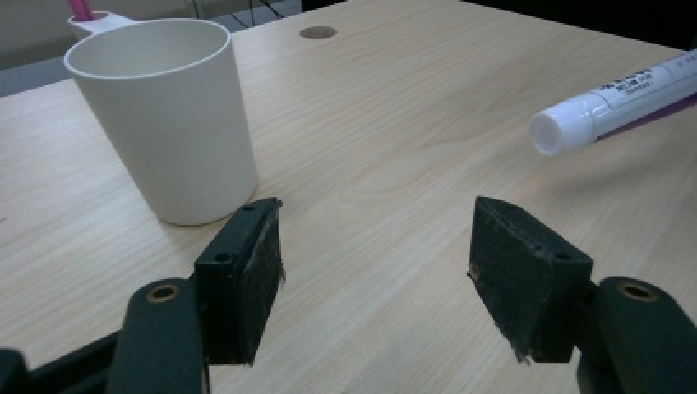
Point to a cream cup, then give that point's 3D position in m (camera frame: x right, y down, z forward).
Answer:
(165, 115), at (-0.083, -0.037, 0.161)

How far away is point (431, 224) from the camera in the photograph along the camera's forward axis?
21.5cm

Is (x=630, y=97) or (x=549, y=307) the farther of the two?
(x=630, y=97)

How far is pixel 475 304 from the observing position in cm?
17.6

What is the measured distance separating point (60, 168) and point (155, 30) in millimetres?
144

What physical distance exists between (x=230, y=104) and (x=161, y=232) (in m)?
0.091

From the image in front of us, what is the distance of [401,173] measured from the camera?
0.251 metres

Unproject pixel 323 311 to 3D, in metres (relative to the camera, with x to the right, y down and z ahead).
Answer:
(-0.012, 0.056, 0.174)

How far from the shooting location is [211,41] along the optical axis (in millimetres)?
198

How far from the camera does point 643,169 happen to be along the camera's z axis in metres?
0.251

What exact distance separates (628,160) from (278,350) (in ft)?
0.900

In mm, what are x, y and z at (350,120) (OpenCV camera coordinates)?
(2, -65, 303)

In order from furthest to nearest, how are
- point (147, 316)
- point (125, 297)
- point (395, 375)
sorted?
point (125, 297) > point (395, 375) > point (147, 316)

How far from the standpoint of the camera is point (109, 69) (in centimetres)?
18.9

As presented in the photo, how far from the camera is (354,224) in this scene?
8.51 inches

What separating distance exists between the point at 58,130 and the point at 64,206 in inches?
4.35

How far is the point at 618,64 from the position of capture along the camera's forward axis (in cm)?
37.9

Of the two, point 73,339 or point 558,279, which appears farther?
point 73,339
